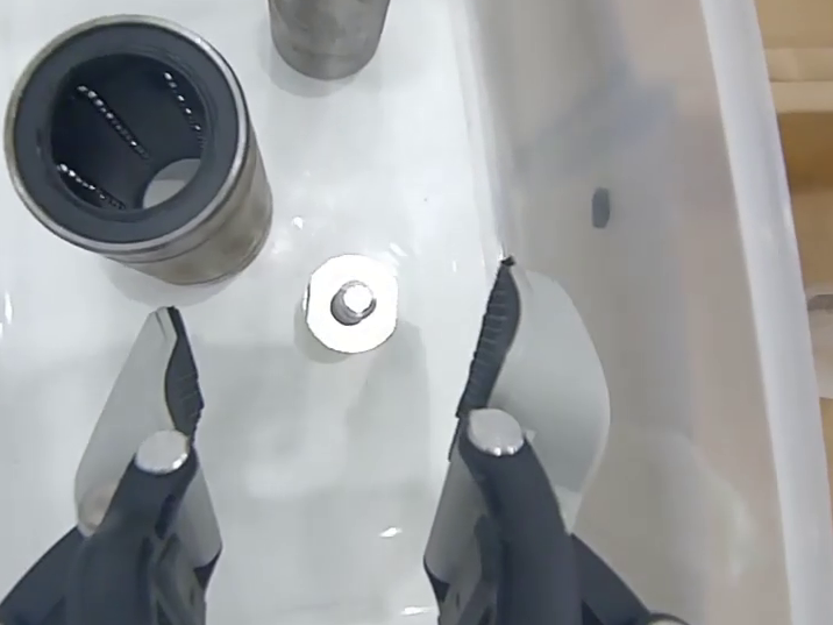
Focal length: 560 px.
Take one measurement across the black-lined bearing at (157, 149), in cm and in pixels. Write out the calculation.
Physical size ≈ 5.0 cm
Edges: (14, 185), (248, 127)
Apparent size = √((248 - 14)² + (185 - 127)²) = 241 px
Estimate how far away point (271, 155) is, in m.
0.188
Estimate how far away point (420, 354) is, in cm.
18.8
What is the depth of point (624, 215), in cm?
12.8
